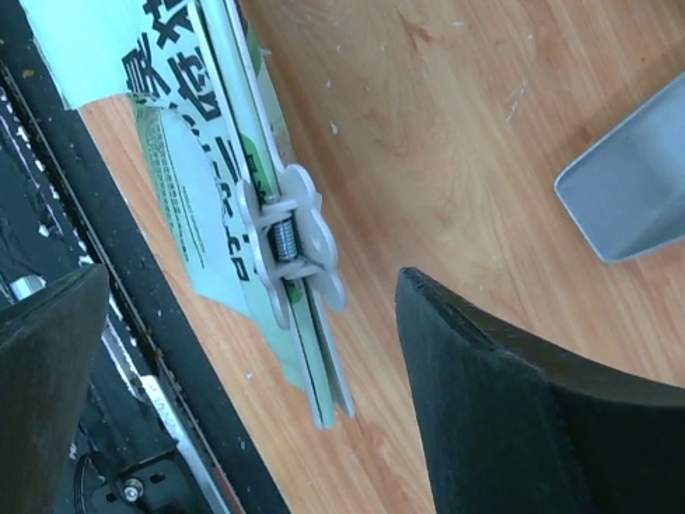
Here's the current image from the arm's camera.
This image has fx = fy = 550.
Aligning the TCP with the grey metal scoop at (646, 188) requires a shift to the right.
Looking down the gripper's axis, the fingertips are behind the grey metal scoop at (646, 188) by 11.6 cm.
